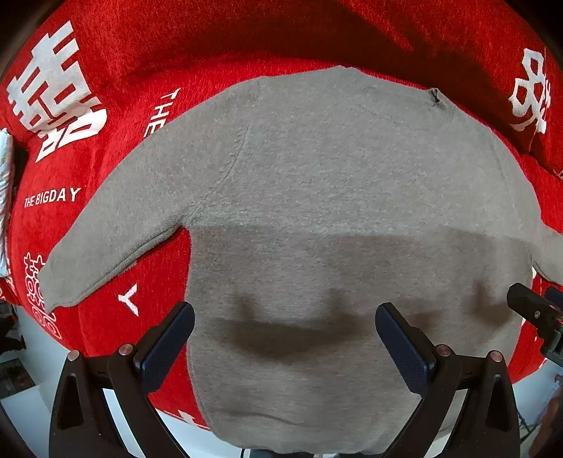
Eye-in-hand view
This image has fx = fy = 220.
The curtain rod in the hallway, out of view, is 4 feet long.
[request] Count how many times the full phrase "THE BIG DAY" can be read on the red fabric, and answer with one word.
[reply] One
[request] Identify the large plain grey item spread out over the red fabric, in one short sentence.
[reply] It is a grey long-sleeved top.
[request] Looking at this photo, what's the depth of the small grey knit sweater at <316, 197>, in inches? Digits only.
[reply] 7.0
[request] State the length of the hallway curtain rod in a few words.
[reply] 4 feet long
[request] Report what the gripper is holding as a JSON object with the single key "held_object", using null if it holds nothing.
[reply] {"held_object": null}
[request] Which is more close to camera, the surface at <257, 267> or the surface at <206, 61>?
[reply] surface at <257, 267>
